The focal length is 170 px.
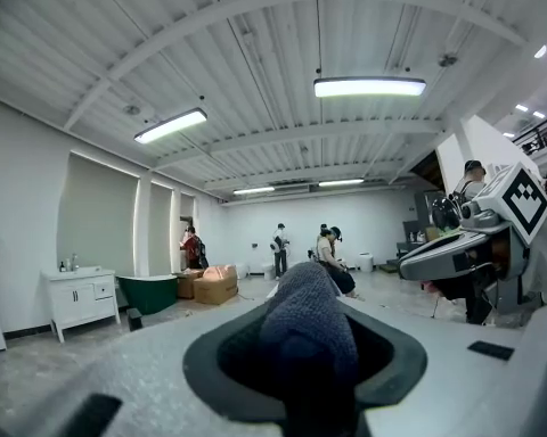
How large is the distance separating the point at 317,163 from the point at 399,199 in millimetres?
3212

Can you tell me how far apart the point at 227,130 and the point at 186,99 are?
0.833 m

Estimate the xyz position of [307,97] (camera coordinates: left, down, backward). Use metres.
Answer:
(-0.385, -1.539, -1.873)

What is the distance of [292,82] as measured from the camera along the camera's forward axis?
164.8 centimetres

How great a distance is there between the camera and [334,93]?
4.666 feet

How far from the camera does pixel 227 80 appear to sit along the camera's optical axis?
62.57 inches

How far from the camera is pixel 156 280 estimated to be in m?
2.706

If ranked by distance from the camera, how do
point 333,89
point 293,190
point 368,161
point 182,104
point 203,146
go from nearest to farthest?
point 333,89
point 182,104
point 203,146
point 368,161
point 293,190

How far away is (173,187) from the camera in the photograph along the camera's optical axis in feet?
13.529

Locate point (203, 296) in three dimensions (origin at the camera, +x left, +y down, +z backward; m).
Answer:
(1.405, 1.527, -3.194)

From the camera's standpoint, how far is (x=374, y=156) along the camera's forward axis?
3429 mm

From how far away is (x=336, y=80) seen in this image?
49.97 inches

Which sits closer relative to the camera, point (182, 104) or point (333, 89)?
point (333, 89)

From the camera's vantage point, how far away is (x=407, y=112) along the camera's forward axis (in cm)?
187.4

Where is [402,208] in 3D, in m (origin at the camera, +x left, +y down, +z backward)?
(-4.158, -0.305, -4.635)

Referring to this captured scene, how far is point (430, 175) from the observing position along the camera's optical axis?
133.28 inches

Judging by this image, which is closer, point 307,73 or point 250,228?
point 307,73

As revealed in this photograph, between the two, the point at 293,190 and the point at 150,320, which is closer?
the point at 150,320

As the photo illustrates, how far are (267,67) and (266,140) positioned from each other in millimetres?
1202

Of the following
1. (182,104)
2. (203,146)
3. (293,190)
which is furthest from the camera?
(293,190)

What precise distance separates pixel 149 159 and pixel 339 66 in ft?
11.917

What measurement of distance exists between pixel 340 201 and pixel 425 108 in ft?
11.761

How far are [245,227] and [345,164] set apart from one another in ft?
11.966
